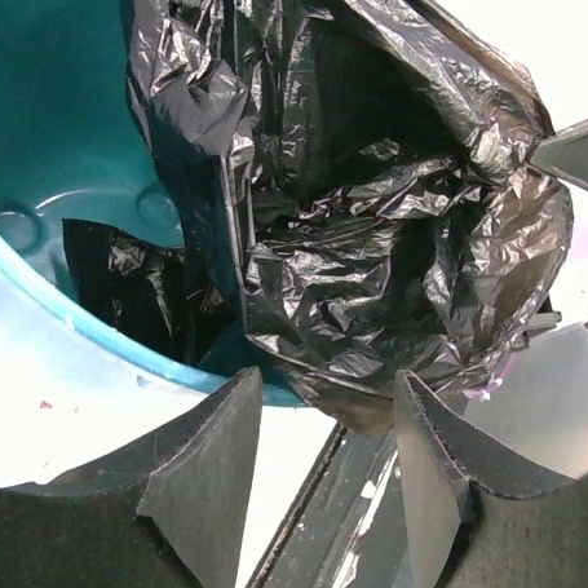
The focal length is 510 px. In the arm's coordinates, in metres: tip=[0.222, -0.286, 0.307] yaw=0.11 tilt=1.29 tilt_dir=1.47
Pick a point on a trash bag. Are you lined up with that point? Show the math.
Trash bag: pixel (340, 142)
Going straight down, the gripper lands at: (273, 398)
Error right in the picture: about 0.031 m
Error up in the picture: about 0.125 m
Picture right, in the arm's axes = (cos(yaw), sin(yaw)) = (cos(0.11), sin(0.11)) = (0.994, 0.110)
Picture up, in the arm's axes = (-sin(yaw), cos(yaw)) = (-0.110, 0.994)
Move = error right * picture right + error up * picture up = 0.031 * (0.994, 0.110) + 0.125 * (-0.110, 0.994) = (0.017, 0.128) m
Goal = tip + move = (0.222, -0.286) + (0.017, 0.128) = (0.239, -0.158) m
Length of the move = sqrt(0.017^2 + 0.128^2) = 0.129 m
Lined up (within 0.02 m)? 0.129 >= 0.02, so no
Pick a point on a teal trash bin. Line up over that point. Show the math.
Teal trash bin: pixel (39, 145)
Going straight down, the gripper lands at: (273, 398)
Error right in the picture: about -0.088 m
Error up in the picture: about 0.200 m
Picture right, in the arm's axes = (cos(yaw), sin(yaw)) = (cos(0.11), sin(0.11)) = (0.994, 0.110)
Picture up, in the arm's axes = (-sin(yaw), cos(yaw)) = (-0.110, 0.994)
Move = error right * picture right + error up * picture up = -0.088 * (0.994, 0.110) + 0.200 * (-0.110, 0.994) = (-0.109, 0.189) m
Goal = tip + move = (0.222, -0.286) + (-0.109, 0.189) = (0.113, -0.097) m
Length of the move = sqrt((-0.109)^2 + 0.189^2) = 0.218 m
Lined up before the move (within 0.02 m)? 0.218 >= 0.02, so no
